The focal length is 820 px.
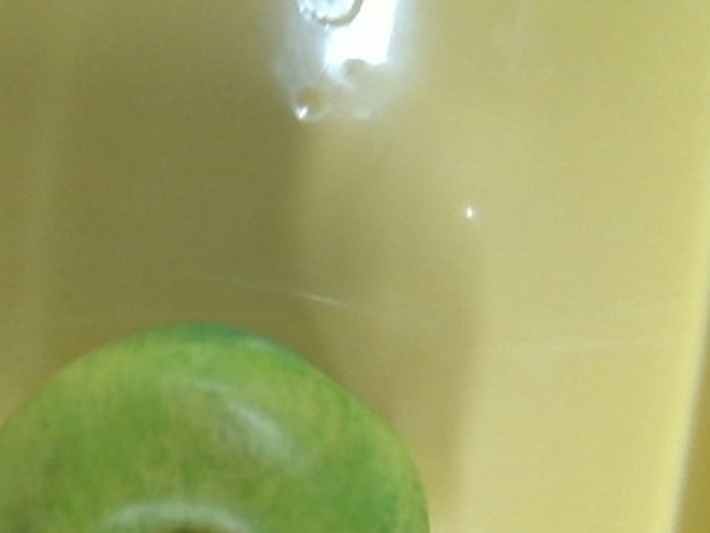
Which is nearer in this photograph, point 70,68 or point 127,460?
point 127,460

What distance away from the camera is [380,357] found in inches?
7.69

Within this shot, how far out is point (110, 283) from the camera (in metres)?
0.184

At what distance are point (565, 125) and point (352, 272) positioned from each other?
66 mm

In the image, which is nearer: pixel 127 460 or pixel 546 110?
pixel 127 460

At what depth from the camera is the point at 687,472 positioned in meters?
0.208

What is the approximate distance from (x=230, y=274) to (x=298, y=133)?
3.8 cm

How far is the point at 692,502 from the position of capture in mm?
206

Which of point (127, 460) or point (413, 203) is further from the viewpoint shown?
point (413, 203)

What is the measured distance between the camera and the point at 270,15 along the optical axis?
199 millimetres

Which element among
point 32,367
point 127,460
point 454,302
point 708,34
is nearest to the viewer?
point 127,460

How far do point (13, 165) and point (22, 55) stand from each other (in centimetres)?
2.7

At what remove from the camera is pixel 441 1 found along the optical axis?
20.8 centimetres

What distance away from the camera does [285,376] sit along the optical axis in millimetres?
127

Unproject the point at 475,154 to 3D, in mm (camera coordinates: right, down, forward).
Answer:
(29, -27, 206)

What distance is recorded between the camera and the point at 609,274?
21.0 centimetres

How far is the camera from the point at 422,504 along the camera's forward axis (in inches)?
5.39

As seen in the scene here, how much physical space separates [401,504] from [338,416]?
0.056 ft

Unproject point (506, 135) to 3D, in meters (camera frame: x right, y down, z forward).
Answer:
(0.037, -0.032, 0.208)

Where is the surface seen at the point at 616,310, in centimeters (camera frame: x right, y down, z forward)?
(6.3, 1.1, 20.9)

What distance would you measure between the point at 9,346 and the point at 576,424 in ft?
0.443

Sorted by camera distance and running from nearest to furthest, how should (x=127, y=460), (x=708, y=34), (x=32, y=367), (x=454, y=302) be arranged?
(x=127, y=460), (x=32, y=367), (x=454, y=302), (x=708, y=34)

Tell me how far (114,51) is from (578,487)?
15.2cm
